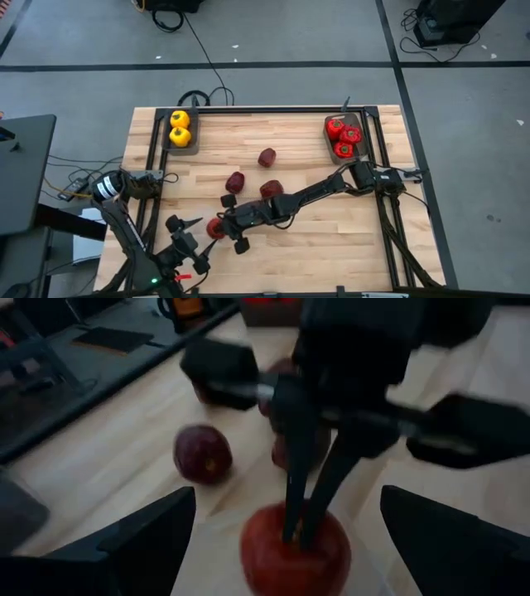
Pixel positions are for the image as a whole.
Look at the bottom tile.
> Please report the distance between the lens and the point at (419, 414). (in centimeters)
15.5 centimeters
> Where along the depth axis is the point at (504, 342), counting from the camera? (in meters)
0.418 meters
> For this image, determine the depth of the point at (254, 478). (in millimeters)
329 millimeters
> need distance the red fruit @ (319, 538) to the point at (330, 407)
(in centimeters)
8.4 centimeters
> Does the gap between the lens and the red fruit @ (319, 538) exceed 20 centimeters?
no
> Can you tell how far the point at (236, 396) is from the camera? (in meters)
0.194 meters
